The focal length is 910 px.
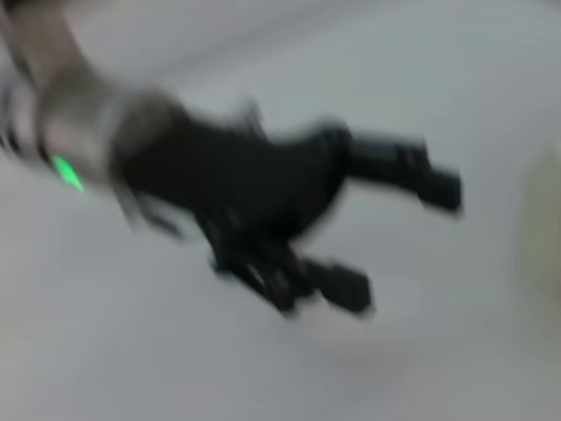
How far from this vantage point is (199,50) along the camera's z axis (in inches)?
36.57

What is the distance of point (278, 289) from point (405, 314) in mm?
134

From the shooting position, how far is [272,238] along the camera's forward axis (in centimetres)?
40.5

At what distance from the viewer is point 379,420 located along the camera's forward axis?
0.44 metres

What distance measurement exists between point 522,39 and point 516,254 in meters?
0.30

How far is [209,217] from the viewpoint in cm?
40.8

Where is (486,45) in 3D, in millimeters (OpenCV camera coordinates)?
(174, -139, 770)

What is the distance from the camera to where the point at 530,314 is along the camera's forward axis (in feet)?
1.56

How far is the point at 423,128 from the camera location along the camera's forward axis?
0.68 metres

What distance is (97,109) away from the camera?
449mm

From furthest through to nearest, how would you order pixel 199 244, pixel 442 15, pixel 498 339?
pixel 442 15 > pixel 199 244 > pixel 498 339

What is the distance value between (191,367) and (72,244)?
200mm

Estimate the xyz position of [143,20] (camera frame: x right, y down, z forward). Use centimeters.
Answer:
(-12.9, -18.1, 90.3)

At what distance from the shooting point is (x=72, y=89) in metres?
0.46

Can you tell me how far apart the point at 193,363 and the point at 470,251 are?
6.88 inches

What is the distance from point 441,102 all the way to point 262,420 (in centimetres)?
33.5

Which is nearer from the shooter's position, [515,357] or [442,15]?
[515,357]

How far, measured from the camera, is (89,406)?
1.695 ft

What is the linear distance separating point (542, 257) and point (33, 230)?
0.39 metres

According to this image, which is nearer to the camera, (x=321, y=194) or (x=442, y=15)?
(x=321, y=194)

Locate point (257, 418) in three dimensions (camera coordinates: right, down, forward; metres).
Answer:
(-0.012, 0.108, 0.468)

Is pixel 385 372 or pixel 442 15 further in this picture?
pixel 442 15

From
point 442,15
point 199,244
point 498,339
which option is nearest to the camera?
point 498,339
